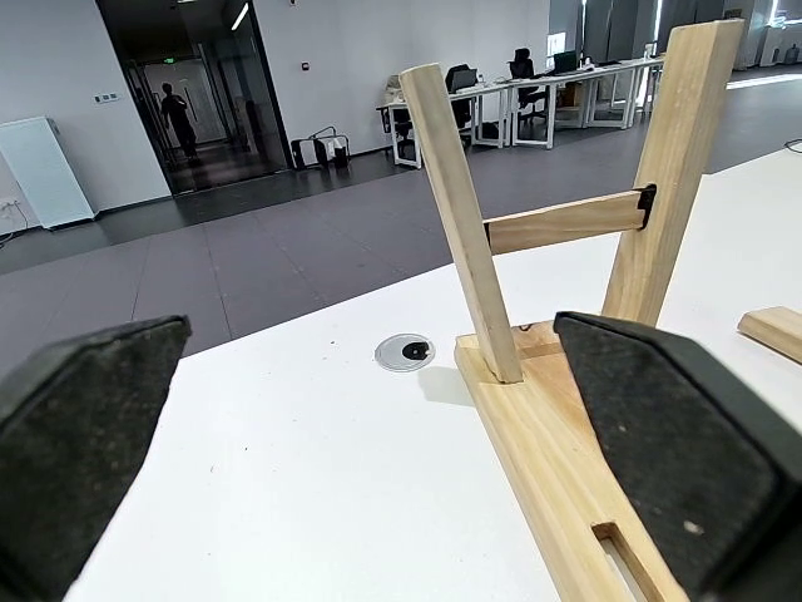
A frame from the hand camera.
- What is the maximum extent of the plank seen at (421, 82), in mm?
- 218 millimeters
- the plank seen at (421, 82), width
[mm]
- 27 millimeters
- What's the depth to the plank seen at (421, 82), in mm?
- 210 millimeters
